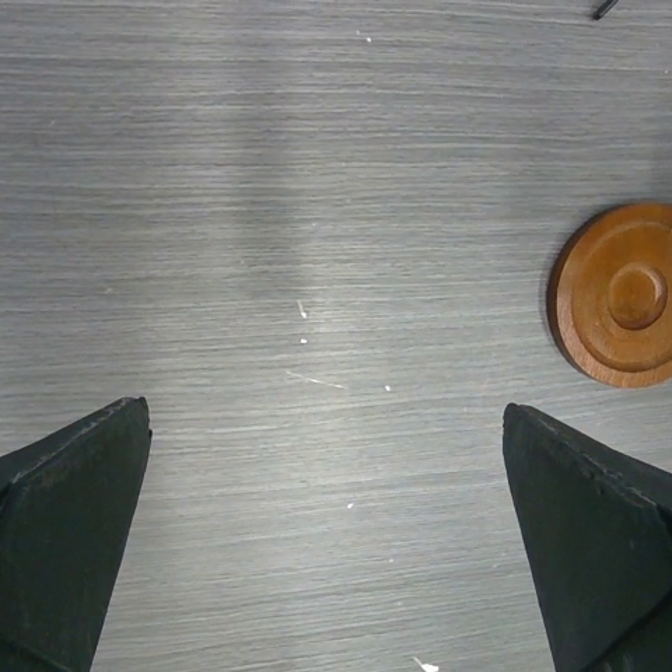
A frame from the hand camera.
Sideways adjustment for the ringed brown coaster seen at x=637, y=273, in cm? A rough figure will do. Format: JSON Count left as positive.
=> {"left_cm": -18}
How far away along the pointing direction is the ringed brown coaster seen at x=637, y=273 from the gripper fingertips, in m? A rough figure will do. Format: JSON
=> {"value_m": 0.17}
